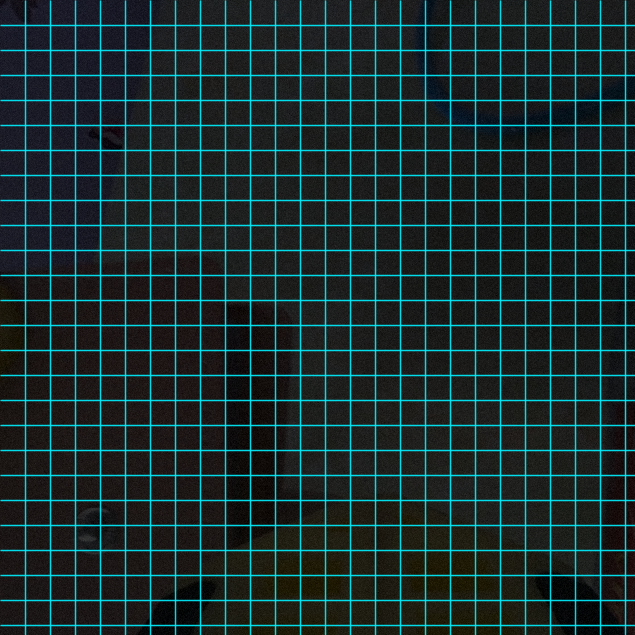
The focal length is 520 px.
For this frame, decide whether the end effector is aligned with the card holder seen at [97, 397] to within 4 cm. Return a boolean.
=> False
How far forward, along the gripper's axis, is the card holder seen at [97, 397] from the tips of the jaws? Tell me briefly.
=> About 1.3 cm.
